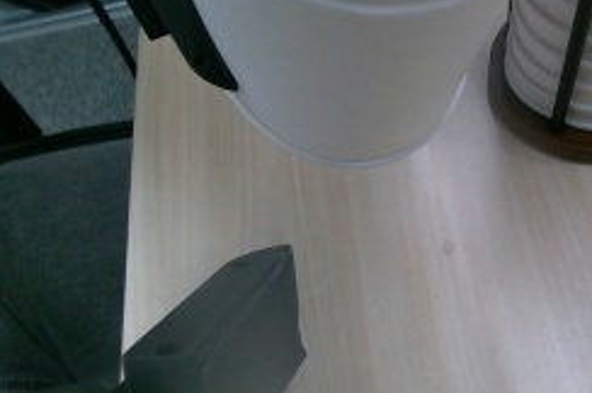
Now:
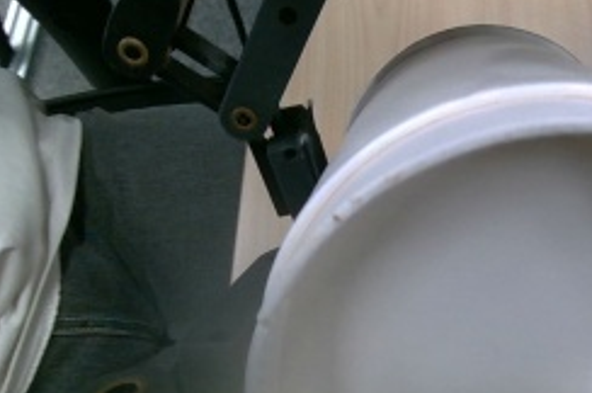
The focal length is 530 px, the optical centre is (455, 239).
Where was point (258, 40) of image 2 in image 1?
moved
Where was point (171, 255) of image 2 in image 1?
[70, 302]
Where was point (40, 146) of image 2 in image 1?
out of view
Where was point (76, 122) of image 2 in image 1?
out of view
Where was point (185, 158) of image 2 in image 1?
[76, 199]
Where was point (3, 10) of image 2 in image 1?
out of view
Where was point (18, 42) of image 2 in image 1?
out of view
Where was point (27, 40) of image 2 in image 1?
out of view
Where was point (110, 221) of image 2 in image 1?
out of view
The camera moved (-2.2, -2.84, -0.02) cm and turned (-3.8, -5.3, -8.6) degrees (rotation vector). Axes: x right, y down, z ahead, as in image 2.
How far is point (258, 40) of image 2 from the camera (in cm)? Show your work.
In image 1: it moved, so can't triangulate
Depth ≈ 10.6 cm
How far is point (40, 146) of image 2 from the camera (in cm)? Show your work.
In image 1: out of view, so can't triangulate
Depth ≈ 33.7 cm
